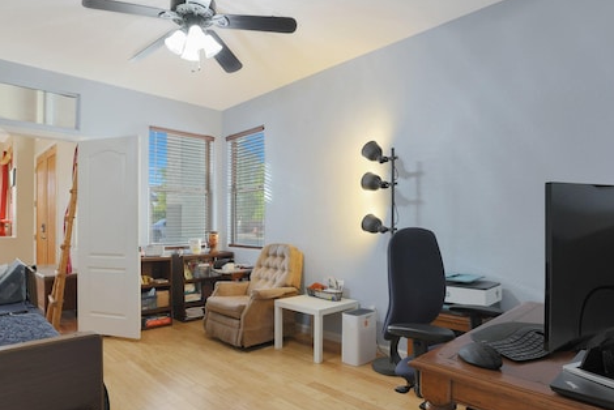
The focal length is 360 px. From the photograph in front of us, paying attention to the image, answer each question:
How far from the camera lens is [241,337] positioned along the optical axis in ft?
10.9

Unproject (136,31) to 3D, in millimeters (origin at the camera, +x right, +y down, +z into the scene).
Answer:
(-1456, -1460, 3076)

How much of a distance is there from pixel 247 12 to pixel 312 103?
4.44ft

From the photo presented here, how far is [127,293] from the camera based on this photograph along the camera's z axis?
144 inches

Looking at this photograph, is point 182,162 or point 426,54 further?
point 182,162

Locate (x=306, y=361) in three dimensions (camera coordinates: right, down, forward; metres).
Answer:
(-0.01, 1.41, 3.20)

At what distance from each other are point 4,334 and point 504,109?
339 centimetres

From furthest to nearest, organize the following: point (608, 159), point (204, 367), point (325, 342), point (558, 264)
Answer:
point (325, 342), point (204, 367), point (608, 159), point (558, 264)

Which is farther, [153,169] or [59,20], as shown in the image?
[153,169]

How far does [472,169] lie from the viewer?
2999mm

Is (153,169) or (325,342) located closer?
(325,342)

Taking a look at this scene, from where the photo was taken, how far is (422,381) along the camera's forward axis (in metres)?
1.20

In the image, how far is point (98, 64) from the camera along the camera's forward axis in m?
3.65

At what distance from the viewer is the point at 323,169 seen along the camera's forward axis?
397cm

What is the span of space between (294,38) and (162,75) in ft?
5.25

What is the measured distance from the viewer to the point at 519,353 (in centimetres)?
124

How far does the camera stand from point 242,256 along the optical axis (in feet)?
16.1

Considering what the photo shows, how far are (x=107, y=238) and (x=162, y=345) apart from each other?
129 centimetres

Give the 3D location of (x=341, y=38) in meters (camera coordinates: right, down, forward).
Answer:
(0.28, -1.45, 3.36)

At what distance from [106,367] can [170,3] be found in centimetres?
292

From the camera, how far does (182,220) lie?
4.85m

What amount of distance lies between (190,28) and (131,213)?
6.68ft

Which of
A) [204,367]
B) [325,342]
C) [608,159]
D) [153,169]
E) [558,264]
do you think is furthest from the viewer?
[153,169]
